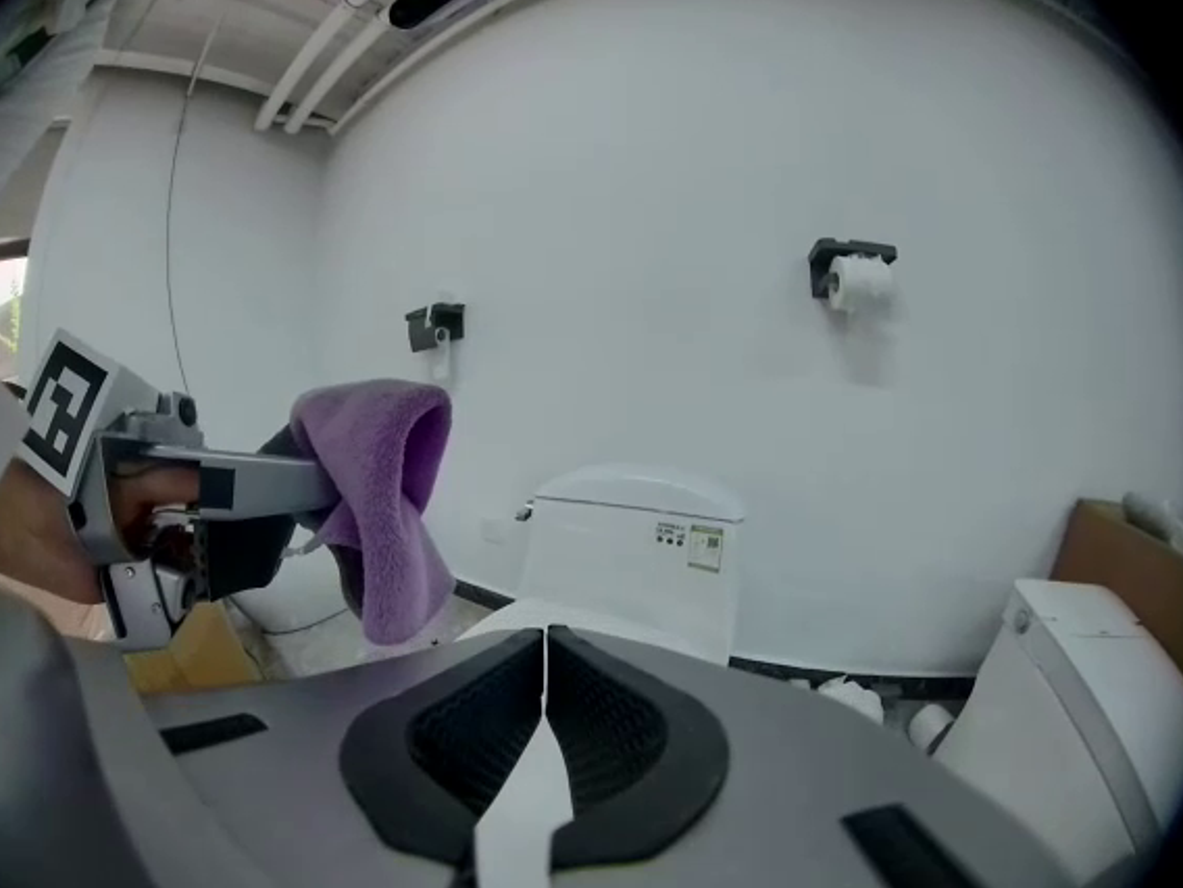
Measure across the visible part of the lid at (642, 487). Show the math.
Real size ≈ 30.8 cm
Endpoints: (557, 477), (741, 500)
Size in pixels = sqrt((741 - 557)^2 + (500 - 477)^2) = 185 px
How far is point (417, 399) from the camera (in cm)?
10.9
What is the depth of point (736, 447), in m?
0.64
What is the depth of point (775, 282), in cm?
51.8
